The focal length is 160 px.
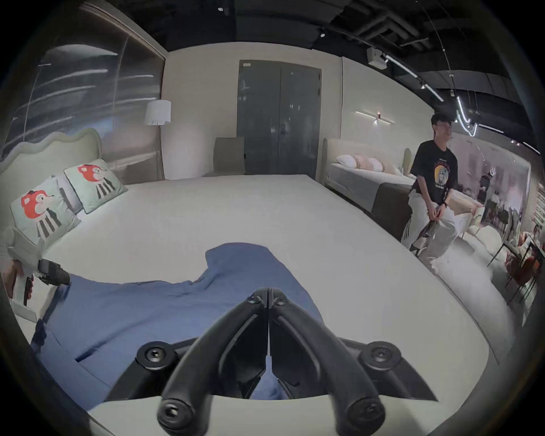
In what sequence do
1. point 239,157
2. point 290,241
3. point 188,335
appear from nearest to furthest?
point 188,335
point 290,241
point 239,157

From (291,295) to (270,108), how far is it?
2.85m

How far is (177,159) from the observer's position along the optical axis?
236.4 cm

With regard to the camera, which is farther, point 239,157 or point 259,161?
point 259,161

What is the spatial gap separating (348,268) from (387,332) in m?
0.17

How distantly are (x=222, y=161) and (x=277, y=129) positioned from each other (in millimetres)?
1295

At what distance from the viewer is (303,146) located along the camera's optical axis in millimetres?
2679

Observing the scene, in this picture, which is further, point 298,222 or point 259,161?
point 259,161

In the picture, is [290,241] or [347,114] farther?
[347,114]

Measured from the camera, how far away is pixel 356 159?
2.34 m

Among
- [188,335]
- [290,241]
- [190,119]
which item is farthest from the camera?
[190,119]

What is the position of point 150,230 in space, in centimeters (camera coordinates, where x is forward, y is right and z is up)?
(44.2, -41.0, -3.8)

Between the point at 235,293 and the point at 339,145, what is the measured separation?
2.98m

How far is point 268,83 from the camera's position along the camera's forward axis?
2081 millimetres

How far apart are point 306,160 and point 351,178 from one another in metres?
1.05

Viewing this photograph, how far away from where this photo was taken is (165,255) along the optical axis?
34.3cm

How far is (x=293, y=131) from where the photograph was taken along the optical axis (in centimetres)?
253.4

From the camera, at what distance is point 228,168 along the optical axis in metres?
1.78

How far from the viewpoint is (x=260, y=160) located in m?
2.69

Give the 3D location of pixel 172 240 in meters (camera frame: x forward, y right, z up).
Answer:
(0.400, -0.286, -0.062)

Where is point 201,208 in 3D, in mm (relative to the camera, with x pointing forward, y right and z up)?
(606, -285, 41)

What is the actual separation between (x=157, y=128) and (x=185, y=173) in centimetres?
97.1

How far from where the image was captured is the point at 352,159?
7.655ft
